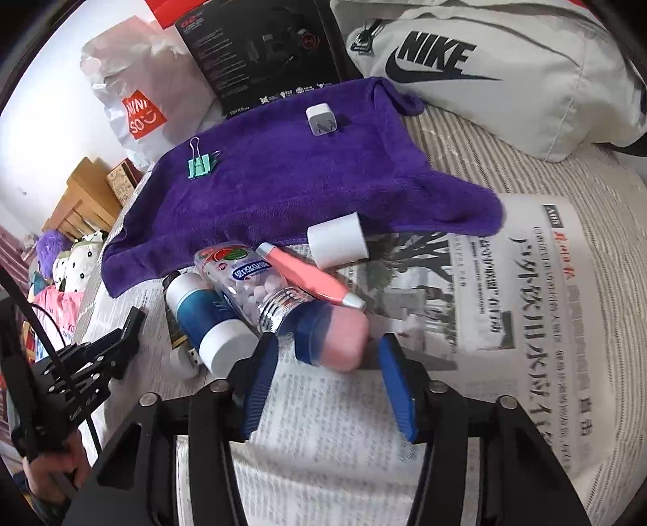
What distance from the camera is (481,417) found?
0.202 ft

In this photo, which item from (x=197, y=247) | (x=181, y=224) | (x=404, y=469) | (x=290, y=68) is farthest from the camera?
(x=290, y=68)

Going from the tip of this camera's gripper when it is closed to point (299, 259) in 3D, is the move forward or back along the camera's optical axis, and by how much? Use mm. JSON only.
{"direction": "forward", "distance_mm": 29}

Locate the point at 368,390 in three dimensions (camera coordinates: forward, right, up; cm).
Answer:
(12.0, 2.1, -6.0)

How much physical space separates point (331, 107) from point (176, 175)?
236mm

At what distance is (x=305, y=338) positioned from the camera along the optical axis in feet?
0.404

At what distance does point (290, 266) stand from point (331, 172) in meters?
0.098

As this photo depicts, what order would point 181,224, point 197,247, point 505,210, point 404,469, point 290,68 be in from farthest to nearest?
point 290,68
point 181,224
point 197,247
point 505,210
point 404,469

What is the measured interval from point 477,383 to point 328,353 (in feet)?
0.266

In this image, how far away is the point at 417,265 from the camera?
0.477 ft

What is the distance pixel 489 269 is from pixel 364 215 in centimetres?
8.5

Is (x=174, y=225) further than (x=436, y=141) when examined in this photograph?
Yes

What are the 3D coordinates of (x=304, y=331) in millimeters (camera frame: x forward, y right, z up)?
(124, -12, -29)

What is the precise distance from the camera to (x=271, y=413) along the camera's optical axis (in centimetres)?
12.5

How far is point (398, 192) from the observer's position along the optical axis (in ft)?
0.433

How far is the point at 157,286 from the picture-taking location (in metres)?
0.207

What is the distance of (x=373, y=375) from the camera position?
123 mm

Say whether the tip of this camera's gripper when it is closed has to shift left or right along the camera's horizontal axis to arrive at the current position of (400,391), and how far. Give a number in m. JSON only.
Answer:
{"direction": "right", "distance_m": 0.024}

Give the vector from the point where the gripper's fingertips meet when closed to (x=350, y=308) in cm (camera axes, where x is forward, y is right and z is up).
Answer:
(0.1, 1.0, 1.9)

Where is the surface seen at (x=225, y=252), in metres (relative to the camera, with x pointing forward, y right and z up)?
(0.150, -0.066, 0.015)

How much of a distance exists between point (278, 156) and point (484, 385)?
26.4cm

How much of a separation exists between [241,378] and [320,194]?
0.356 feet

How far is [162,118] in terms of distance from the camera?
0.885 ft

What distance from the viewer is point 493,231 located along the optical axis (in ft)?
0.438

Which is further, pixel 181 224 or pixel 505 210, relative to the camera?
pixel 181 224

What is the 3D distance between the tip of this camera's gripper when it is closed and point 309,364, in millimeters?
20
